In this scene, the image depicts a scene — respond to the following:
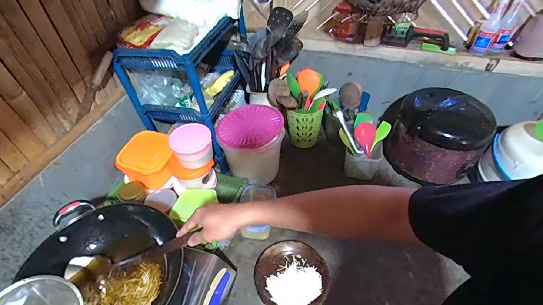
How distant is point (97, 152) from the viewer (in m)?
0.81

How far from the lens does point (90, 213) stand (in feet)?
2.15

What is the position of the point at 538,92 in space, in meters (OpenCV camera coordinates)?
(0.860, -0.194, 0.923)

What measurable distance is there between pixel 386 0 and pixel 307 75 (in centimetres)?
34.7

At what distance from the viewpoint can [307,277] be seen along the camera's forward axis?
74.5 centimetres

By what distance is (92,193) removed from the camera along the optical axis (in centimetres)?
83.0

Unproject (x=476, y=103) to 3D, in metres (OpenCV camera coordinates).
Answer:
(0.623, -0.148, 0.872)

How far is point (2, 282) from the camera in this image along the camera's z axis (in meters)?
0.62

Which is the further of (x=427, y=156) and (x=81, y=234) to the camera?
(x=427, y=156)

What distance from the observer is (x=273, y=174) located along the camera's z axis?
938 millimetres

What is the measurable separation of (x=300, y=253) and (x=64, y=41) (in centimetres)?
79.3

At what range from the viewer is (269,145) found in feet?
2.79

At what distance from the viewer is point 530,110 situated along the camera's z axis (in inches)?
37.62

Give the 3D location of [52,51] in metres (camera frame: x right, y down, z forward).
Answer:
(-0.502, -0.232, 0.654)

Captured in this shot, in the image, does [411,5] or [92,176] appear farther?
[92,176]

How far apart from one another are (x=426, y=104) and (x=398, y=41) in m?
0.24

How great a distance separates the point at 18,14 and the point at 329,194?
2.303 feet

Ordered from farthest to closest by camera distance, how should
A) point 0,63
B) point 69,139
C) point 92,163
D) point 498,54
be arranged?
point 498,54, point 92,163, point 69,139, point 0,63

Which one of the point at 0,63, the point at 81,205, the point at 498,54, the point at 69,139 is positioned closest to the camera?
the point at 0,63

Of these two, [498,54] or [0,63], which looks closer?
[0,63]

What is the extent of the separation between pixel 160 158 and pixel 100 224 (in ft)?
0.80

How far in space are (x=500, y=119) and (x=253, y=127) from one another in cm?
86.2

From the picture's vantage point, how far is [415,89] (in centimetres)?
101.8
